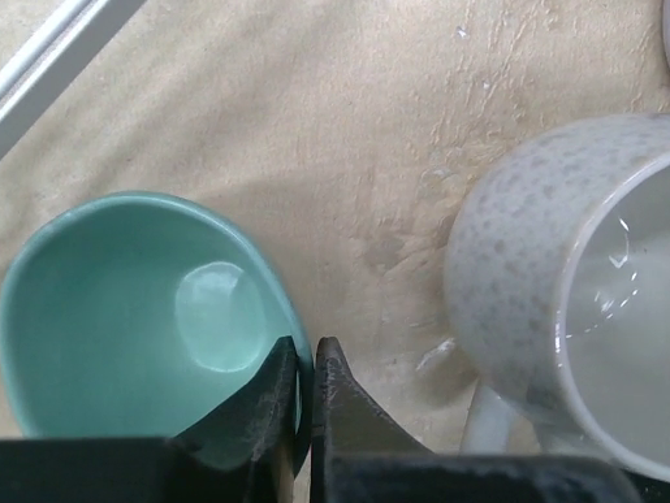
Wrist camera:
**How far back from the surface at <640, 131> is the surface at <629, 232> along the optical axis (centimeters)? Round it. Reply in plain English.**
About 7cm.

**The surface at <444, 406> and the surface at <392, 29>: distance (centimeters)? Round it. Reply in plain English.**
Approximately 14cm.

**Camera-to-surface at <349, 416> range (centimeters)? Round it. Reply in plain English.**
Approximately 9cm.

